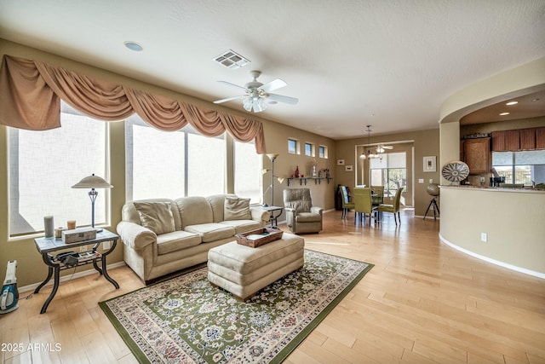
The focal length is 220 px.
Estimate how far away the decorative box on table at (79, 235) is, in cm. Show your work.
Edges: (61, 237), (96, 232)
Actual span: about 38.4 cm
Span in pixels = sqrt((96 - 61)^2 + (237 - 232)^2) = 35 px
Depth = focal length * actual span / span in pixels = 220 * 38.4 / 35 = 241.4 cm
